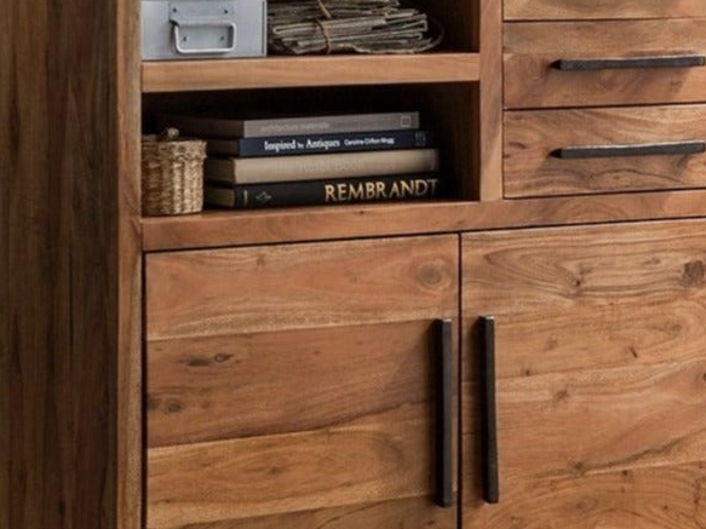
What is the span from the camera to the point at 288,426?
2.77m

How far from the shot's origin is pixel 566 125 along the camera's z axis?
2.92 meters

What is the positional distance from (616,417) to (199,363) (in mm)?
606

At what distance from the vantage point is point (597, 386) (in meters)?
2.97

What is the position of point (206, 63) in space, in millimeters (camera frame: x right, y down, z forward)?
(-173, -238, 2699)

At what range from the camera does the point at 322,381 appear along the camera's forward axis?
2.78 metres

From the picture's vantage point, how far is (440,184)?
294cm

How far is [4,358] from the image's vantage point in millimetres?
2881

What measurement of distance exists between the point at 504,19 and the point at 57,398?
2.39 ft

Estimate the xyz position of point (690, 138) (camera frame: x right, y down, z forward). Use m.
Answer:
(0.45, -0.17, 3.02)

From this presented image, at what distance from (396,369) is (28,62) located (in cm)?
59

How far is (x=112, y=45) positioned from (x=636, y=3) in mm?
730

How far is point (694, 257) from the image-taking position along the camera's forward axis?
3.04 meters

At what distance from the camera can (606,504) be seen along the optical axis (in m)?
2.99

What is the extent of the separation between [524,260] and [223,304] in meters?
0.42

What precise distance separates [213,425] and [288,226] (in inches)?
10.0

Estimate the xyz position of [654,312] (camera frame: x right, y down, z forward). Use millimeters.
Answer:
(399, 64, 3011)

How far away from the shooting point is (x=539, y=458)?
2935 millimetres
